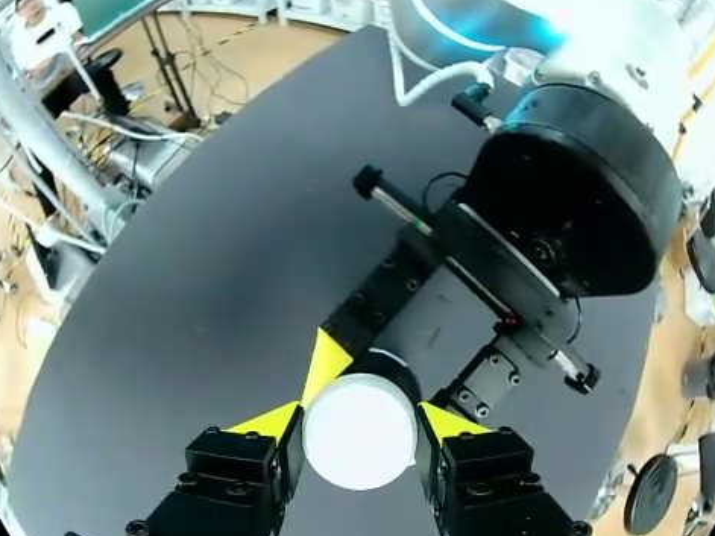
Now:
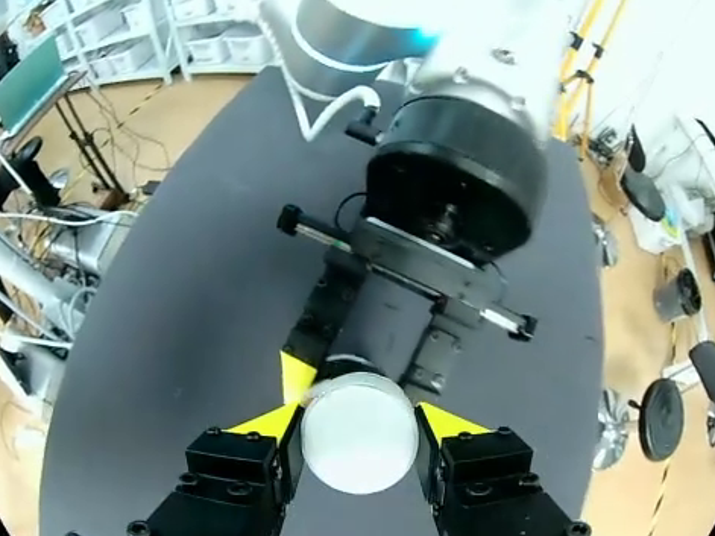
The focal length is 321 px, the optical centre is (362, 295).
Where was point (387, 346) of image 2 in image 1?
[427, 344]
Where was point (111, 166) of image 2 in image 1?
[188, 89]
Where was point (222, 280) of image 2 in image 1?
[275, 229]
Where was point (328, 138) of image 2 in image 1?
[424, 109]
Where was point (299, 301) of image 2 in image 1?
[352, 272]
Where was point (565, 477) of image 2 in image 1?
hidden
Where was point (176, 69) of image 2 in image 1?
[273, 11]
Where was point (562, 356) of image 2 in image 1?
[595, 405]
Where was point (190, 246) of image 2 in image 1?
[250, 186]
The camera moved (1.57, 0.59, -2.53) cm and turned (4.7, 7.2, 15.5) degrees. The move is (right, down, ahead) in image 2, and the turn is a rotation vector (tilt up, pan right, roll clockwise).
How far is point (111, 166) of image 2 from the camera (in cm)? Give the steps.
Same point in image 1: (188, 89)
Lens distortion: too large to triangulate
Depth by eye ~ 135.0 cm
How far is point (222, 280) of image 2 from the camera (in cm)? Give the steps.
Same point in image 1: (275, 229)
Lens distortion: too large to triangulate
Depth by eye ~ 34.4 cm
